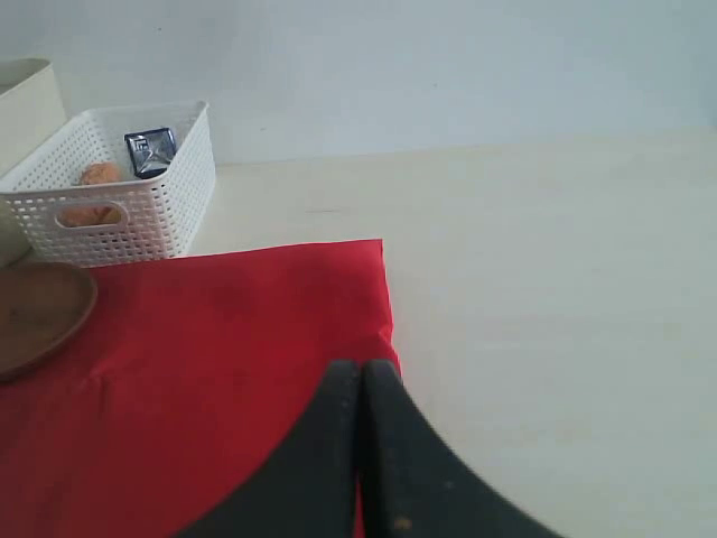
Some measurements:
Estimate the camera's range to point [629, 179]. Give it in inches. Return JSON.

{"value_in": 22.7}

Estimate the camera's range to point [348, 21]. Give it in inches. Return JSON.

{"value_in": 23.6}

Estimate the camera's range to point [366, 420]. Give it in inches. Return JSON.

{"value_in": 3.7}

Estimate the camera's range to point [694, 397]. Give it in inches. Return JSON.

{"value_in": 13.3}

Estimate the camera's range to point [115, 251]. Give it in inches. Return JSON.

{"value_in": 19.2}

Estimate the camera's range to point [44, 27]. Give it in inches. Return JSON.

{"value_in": 23.8}

